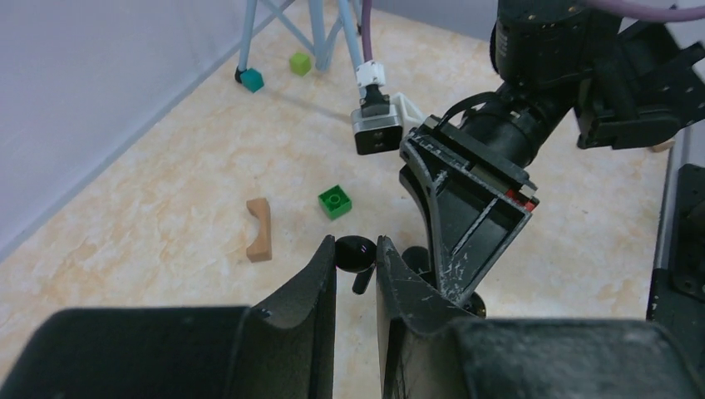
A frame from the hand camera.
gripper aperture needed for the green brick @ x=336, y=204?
3.5 cm
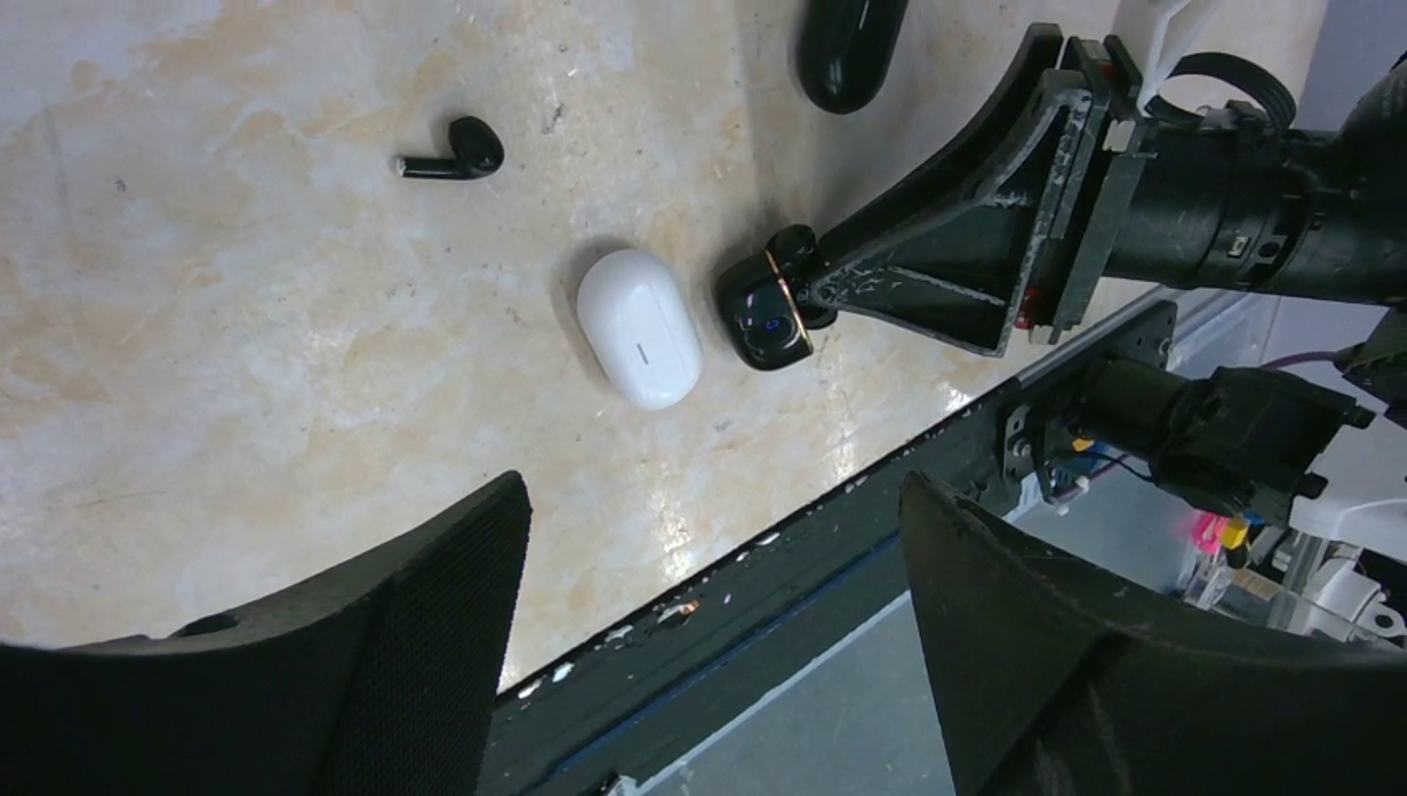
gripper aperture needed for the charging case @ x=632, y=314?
3.8 cm
